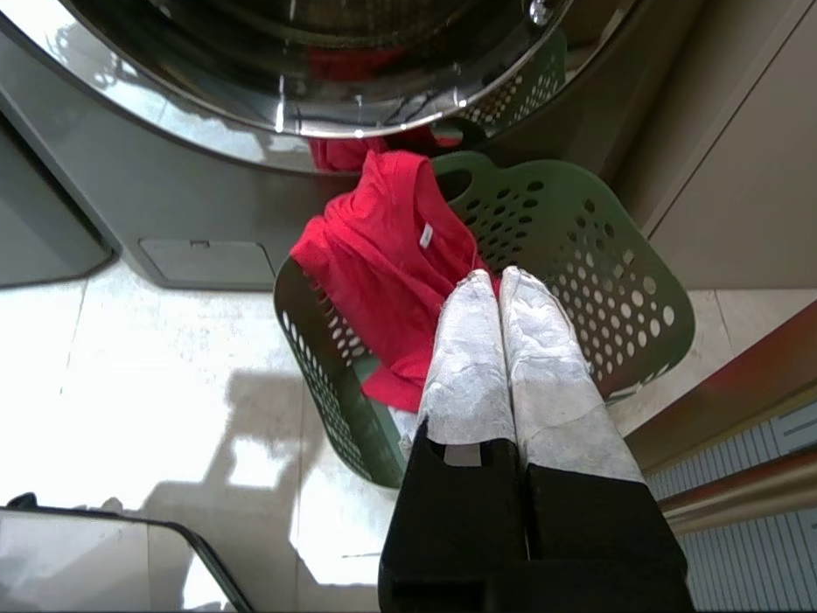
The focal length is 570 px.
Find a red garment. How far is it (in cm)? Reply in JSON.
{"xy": [387, 280], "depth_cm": 62.0}
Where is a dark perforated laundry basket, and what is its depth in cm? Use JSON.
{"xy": [542, 214], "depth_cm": 71.4}
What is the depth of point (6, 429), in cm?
77.1
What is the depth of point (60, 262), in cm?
82.0
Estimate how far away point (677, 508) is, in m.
0.363
